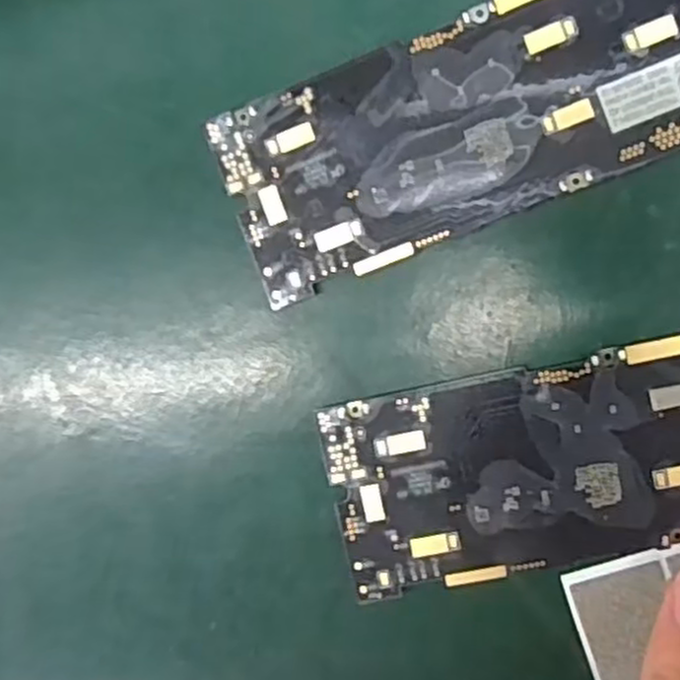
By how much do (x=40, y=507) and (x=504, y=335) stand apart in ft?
0.398

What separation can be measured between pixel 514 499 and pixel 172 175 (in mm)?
108

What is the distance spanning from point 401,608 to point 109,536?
74 millimetres

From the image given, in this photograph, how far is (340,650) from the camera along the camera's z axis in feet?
0.609

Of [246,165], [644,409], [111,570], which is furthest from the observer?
[111,570]

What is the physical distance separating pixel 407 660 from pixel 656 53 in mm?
146

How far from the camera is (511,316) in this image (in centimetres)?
16.7

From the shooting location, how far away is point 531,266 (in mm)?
165

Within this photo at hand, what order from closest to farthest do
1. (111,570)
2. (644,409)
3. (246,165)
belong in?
(644,409)
(246,165)
(111,570)

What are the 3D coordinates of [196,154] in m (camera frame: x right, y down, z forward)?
(-0.032, -0.043, 0.184)

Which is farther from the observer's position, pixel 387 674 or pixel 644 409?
pixel 387 674

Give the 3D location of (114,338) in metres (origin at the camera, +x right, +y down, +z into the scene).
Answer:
(-0.052, -0.001, 0.195)

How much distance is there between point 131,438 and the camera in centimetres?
19.6

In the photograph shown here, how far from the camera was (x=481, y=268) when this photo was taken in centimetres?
16.7

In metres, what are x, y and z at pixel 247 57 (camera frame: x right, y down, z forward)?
(-0.020, -0.065, 0.178)

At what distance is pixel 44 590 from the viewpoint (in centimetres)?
20.7

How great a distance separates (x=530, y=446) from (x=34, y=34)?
0.149 m

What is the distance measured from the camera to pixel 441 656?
178mm

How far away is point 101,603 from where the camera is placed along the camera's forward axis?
203 millimetres

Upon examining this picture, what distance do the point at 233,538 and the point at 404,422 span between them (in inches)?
2.03

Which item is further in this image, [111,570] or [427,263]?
[111,570]

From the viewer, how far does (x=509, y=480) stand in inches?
6.62

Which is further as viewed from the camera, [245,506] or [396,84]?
[245,506]
